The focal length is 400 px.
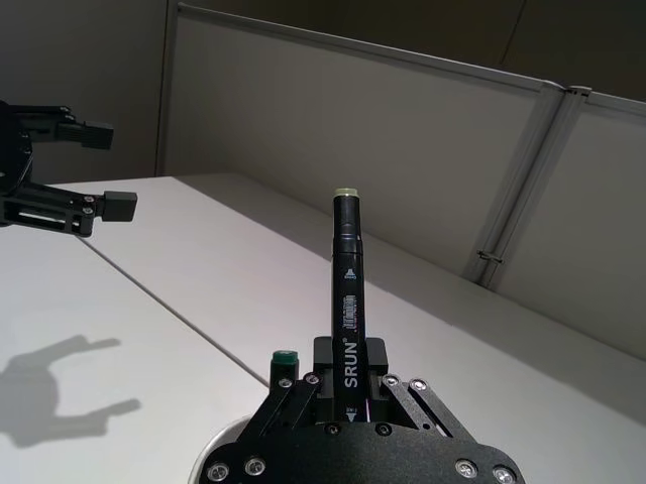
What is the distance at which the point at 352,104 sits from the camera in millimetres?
839

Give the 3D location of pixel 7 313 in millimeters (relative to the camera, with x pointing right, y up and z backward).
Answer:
(-342, -76, -423)

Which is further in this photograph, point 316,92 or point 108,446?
point 316,92

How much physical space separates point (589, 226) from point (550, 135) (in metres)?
0.166

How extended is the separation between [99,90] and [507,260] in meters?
1.390

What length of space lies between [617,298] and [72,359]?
788mm

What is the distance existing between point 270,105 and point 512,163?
0.570 m

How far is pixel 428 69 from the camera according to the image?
29.02 inches

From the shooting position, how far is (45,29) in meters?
1.157

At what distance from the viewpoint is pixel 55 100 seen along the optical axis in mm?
1245

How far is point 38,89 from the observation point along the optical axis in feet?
3.932

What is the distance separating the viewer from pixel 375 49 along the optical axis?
30.65 inches

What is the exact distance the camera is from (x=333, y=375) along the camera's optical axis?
15.5cm

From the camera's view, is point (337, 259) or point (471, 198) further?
point (471, 198)

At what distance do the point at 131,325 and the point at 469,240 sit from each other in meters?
0.609

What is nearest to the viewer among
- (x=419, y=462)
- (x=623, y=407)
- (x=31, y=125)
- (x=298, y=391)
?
(x=419, y=462)

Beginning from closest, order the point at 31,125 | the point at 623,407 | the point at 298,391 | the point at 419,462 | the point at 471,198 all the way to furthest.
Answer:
the point at 419,462 < the point at 298,391 < the point at 31,125 < the point at 623,407 < the point at 471,198

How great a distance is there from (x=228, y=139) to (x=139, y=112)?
662 millimetres

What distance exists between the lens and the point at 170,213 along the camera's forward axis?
0.734 metres

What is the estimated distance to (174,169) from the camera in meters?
1.245

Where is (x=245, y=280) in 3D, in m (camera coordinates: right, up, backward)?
(-0.118, -0.056, -0.588)

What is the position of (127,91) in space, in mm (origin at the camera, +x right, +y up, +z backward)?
(-720, 554, -1433)

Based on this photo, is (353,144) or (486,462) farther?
(353,144)
